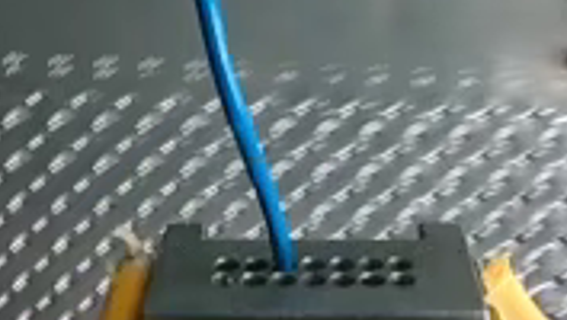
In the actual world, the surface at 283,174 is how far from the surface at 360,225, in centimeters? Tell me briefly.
Measured point to point, the surface at 283,174 and the surface at 360,225 are 4.3cm apart.
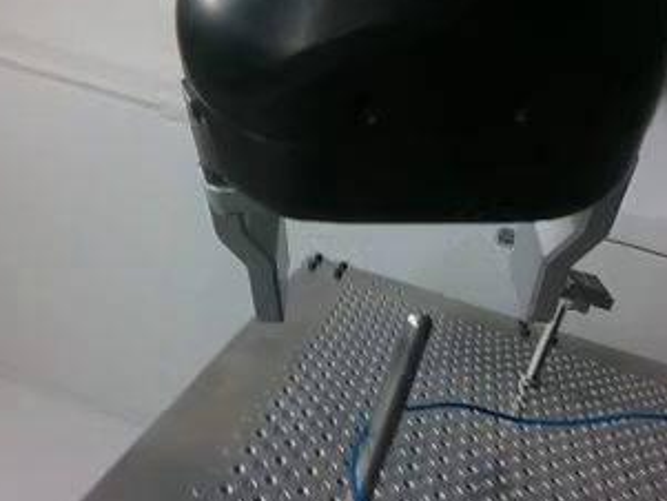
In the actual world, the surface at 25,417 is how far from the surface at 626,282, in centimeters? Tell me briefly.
Measured point to point, the surface at 25,417 and the surface at 626,282 are 119.8cm apart.
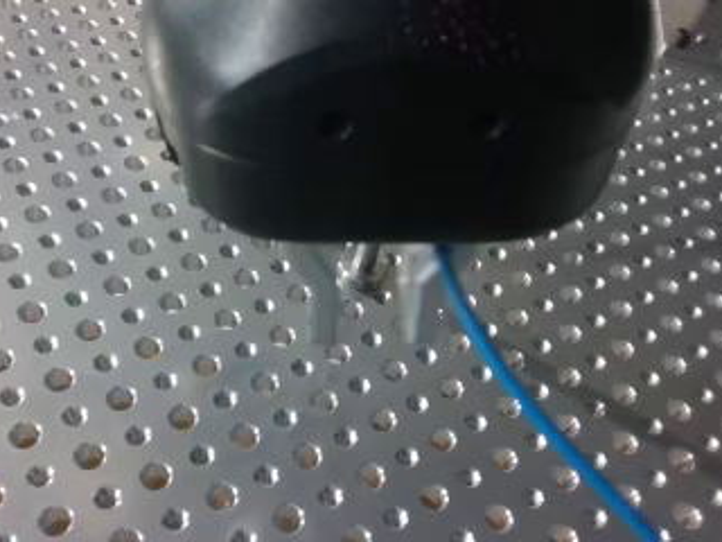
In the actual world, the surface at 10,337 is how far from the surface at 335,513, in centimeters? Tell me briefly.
Measured point to point, the surface at 10,337 and the surface at 335,513 are 11.6cm apart.
